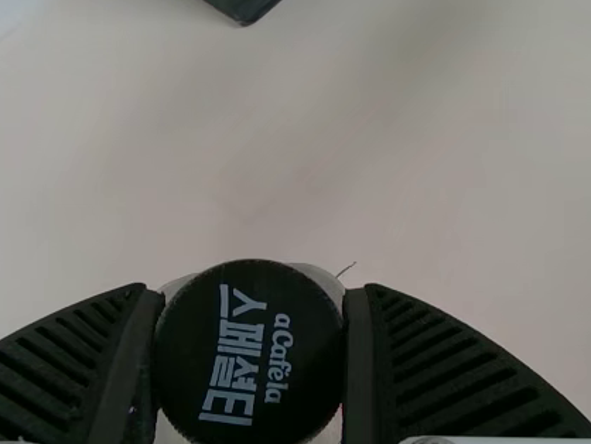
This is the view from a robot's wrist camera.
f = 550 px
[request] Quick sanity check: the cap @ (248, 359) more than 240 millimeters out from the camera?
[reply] no
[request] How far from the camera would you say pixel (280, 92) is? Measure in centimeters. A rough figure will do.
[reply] 41 centimeters
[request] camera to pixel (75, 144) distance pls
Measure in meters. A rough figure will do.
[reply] 0.39 meters
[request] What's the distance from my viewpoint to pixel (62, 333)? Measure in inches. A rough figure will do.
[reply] 4 inches
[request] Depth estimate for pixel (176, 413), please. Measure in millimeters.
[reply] 102 millimeters
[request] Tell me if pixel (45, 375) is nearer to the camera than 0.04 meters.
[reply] no
